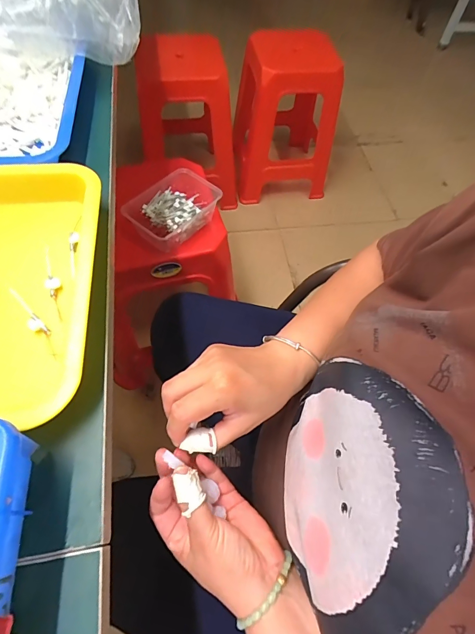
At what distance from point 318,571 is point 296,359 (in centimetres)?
16.3

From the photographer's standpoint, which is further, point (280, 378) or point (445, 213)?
point (280, 378)

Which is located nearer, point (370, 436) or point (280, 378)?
point (370, 436)

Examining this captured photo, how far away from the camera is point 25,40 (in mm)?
424

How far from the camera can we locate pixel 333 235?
1.34 meters

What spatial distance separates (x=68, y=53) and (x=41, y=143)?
0.16 m

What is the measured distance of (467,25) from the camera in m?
1.88

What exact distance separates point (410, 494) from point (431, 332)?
0.10 m

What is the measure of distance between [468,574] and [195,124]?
1.53 metres

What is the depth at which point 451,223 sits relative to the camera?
0.26 metres

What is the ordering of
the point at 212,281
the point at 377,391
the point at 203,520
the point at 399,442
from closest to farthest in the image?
the point at 399,442
the point at 377,391
the point at 203,520
the point at 212,281

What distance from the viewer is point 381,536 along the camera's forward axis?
8.12 inches

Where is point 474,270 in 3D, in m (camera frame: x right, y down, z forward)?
(0.158, -0.031, 0.231)

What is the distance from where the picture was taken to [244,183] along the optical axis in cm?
136.0

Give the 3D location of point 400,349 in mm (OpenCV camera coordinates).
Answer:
(118, 23, 251)

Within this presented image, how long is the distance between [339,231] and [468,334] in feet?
3.98

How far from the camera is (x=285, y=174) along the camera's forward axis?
4.281ft

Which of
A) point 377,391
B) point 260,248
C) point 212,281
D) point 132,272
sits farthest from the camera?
point 260,248

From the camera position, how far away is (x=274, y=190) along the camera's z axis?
4.548ft

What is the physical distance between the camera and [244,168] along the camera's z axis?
51.19 inches

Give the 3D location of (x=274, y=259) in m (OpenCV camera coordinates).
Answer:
(0.135, -0.211, 1.268)

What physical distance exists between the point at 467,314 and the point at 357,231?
1.23m

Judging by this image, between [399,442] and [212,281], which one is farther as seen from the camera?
[212,281]
